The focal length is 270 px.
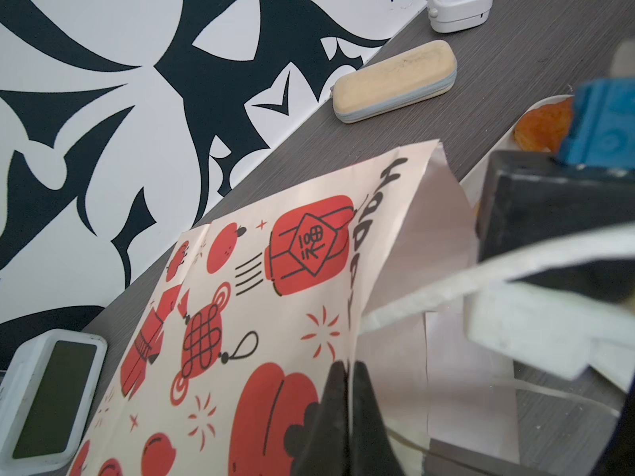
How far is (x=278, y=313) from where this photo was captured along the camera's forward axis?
150 millimetres

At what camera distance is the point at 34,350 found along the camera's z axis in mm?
354

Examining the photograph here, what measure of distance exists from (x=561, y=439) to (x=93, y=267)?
0.595 m

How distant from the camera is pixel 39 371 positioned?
346 millimetres

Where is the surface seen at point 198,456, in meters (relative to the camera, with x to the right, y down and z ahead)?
(-0.059, 0.104, 0.147)

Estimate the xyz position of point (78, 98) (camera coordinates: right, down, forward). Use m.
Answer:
(-0.282, -0.156, 0.344)

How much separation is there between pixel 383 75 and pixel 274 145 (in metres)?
0.228

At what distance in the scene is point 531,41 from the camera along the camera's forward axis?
1.070 feet

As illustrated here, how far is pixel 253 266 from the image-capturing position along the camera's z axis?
7.40 inches

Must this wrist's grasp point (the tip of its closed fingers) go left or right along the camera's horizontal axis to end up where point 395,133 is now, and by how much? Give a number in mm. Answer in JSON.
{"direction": "right", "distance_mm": 102}

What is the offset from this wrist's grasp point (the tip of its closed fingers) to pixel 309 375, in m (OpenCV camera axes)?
(-0.012, 0.009, 0.026)

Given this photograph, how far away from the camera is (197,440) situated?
0.501 ft

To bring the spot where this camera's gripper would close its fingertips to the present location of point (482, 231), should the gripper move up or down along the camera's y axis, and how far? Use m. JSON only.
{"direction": "up", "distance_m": 0.049}

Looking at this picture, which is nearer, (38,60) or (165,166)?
(38,60)

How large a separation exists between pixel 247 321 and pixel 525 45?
47.2 centimetres

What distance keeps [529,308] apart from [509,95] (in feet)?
1.212

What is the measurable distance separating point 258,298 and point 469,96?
362 mm

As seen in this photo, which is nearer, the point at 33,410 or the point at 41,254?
the point at 33,410

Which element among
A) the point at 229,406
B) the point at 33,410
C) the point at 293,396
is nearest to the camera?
the point at 293,396

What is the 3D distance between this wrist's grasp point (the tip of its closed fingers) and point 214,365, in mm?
104

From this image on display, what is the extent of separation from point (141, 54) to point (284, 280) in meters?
0.363

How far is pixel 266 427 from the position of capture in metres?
0.126

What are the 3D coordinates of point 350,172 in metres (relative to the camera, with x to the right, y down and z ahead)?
(0.021, -0.037, 0.158)

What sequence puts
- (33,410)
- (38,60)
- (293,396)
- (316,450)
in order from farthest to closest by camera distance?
(33,410) → (38,60) → (293,396) → (316,450)

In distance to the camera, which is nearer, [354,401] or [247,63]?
[354,401]

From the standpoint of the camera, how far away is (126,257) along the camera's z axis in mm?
473

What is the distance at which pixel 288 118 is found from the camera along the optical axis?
0.486 meters
